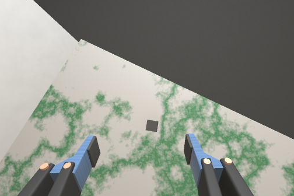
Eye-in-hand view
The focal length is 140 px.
end effector tip to the block near [152, 125] distance (centimeters):
29.6
